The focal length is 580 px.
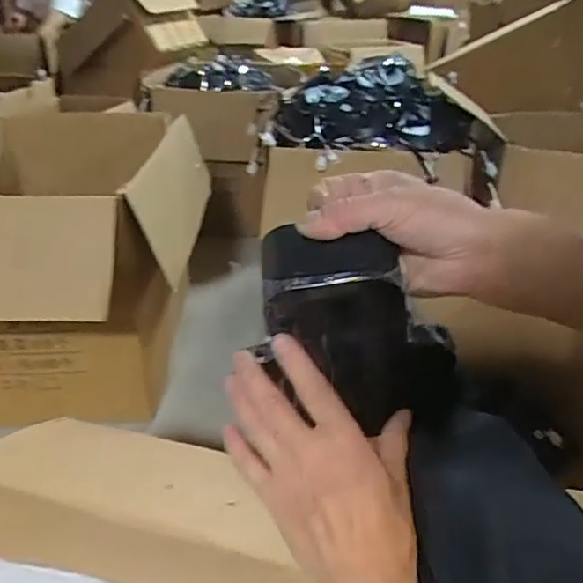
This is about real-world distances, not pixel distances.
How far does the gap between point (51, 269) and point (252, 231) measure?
1.314 m

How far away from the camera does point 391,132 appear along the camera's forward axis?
4.247 feet

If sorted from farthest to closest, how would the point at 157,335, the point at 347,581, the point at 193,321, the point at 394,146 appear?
1. the point at 193,321
2. the point at 394,146
3. the point at 157,335
4. the point at 347,581

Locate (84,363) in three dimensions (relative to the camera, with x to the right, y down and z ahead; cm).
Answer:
(-42.1, 14.6, 117.2)

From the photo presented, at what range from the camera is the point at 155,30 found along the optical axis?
2571 mm

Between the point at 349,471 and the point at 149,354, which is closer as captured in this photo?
the point at 349,471

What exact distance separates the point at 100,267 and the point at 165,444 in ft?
0.971

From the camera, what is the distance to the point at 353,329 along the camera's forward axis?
41.4 centimetres

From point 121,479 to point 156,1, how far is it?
2.481 m

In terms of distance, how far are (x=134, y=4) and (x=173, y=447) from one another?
2398 millimetres

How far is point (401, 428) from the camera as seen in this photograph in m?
0.420

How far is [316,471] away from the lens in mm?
364

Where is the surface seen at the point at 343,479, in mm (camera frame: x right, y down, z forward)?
(32, 117, 358)

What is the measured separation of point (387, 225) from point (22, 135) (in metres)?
1.443

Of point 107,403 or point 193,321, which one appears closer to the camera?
point 107,403

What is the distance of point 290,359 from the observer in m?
0.387

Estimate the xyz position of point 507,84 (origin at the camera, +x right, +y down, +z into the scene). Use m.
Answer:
(0.630, -0.605, 1.683)

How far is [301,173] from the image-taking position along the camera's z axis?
4.136ft

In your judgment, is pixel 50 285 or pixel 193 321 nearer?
pixel 50 285

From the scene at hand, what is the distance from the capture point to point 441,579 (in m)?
0.488

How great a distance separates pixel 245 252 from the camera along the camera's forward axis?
2145 millimetres

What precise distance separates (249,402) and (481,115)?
139.8 centimetres

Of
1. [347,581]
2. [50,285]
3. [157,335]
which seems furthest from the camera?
[157,335]
